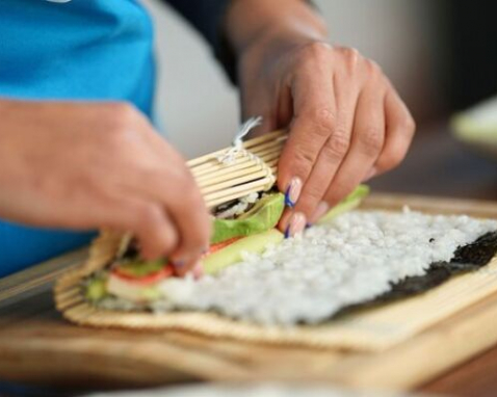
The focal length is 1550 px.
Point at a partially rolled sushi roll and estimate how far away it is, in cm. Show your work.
Position in the image: (223, 250)
Opposite edges: (87, 298), (364, 186)
Apparent size = sqrt((364 - 87)**2 + (298 - 186)**2) = 299 px
True size ~ 18.5 cm
Depth = focal length * true size / apparent size = 1550 * 18.5 / 299 = 95.9 cm
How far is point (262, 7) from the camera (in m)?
1.257
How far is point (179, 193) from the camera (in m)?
0.862
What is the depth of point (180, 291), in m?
0.897
